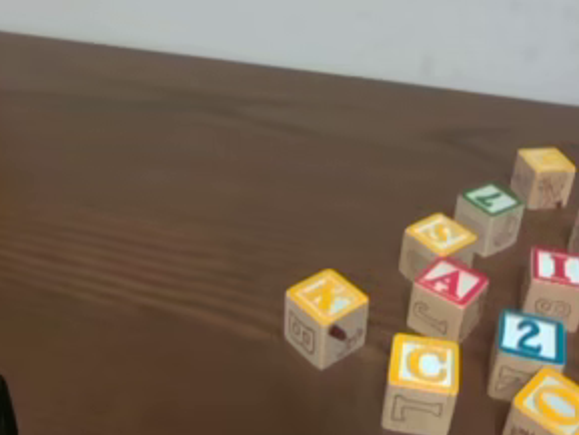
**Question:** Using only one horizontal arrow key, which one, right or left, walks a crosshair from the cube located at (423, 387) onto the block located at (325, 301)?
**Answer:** left

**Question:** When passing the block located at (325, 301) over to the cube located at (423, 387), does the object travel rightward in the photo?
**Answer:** yes

